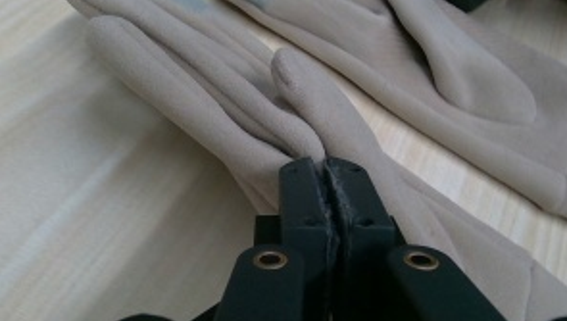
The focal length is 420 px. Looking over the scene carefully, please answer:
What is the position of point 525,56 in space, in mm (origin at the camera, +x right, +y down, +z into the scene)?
(129, -55, 222)

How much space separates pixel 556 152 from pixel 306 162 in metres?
0.15

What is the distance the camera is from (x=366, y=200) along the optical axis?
0.289ft

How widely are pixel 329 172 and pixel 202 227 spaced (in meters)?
0.06

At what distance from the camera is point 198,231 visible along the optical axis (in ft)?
0.47

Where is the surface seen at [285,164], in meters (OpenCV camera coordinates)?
(0.001, 0.001, 0.117)

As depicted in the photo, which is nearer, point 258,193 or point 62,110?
point 258,193

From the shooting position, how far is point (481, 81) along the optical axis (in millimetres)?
199

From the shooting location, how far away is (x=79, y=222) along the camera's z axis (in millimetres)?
133

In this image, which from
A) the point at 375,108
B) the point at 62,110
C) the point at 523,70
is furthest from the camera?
the point at 523,70

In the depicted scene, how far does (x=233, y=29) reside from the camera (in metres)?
0.18

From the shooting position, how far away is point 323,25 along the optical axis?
192mm

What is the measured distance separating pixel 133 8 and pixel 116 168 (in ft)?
0.18

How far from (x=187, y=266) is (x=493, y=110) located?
0.515 feet

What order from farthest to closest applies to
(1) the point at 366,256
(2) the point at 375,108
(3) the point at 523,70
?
(3) the point at 523,70 → (2) the point at 375,108 → (1) the point at 366,256

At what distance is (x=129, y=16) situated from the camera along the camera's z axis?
0.478ft

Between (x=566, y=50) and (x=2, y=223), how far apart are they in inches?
12.01

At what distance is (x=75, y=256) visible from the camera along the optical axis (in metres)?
0.13

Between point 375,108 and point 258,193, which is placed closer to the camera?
point 258,193

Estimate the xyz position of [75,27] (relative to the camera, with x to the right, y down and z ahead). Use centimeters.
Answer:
(-8.2, -5.2, 16.4)

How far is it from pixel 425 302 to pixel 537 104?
0.19 m

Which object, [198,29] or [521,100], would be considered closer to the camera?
[198,29]

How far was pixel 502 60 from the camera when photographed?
0.22m
